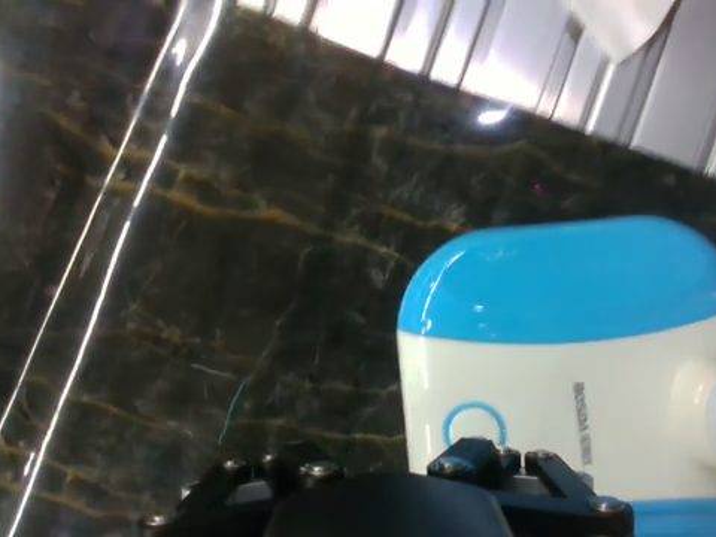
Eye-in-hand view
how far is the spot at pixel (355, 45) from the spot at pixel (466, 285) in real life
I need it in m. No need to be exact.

The segment joining the spot at pixel (466, 285) and the spot at pixel (355, 45) has a length of 0.13 m.

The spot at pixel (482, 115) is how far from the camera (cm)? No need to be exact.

From the viewpoint of this photo, the spot at pixel (482, 115) is 32 cm away.

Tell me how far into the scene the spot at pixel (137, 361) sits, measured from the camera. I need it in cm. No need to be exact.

From the viewpoint of this photo, the spot at pixel (137, 361) is 32 cm away.

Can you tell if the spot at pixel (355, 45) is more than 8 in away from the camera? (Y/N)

Y

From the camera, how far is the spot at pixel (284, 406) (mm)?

Relative to the camera, the spot at pixel (284, 406) sits at a depth of 320 mm.

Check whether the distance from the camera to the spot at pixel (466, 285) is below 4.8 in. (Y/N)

N

